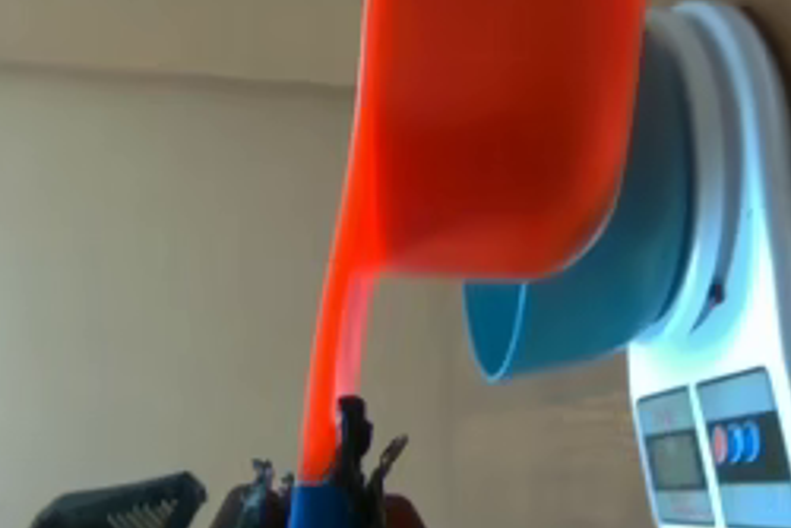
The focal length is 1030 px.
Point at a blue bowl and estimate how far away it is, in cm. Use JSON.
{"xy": [545, 324], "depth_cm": 37.1}
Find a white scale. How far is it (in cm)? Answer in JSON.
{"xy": [745, 472], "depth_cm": 37.6}
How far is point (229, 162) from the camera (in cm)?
121.3
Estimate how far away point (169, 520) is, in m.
0.501
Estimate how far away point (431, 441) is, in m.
1.204
